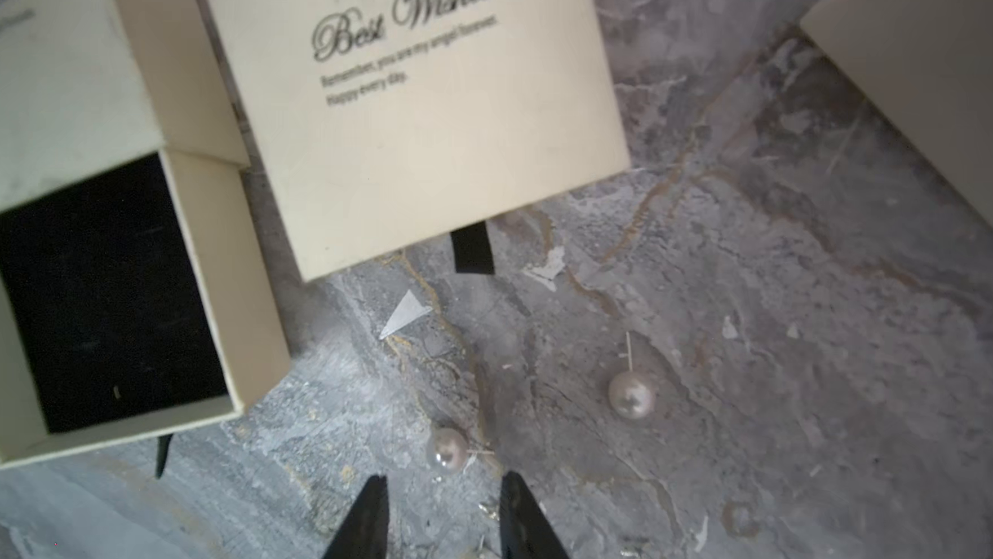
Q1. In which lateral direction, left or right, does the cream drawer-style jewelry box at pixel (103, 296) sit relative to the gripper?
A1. Left

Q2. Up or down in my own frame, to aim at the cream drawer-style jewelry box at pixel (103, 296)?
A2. Up

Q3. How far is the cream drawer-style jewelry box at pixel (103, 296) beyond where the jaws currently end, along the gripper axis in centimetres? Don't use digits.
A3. Three centimetres

